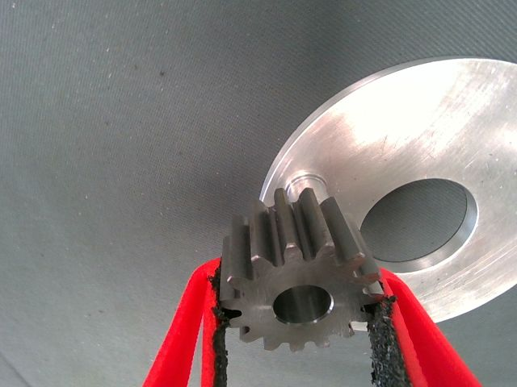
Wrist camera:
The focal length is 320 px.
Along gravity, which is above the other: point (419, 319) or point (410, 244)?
point (419, 319)
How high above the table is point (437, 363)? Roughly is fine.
7 centimetres
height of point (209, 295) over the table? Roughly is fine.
6 centimetres
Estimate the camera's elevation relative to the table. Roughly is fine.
11 centimetres
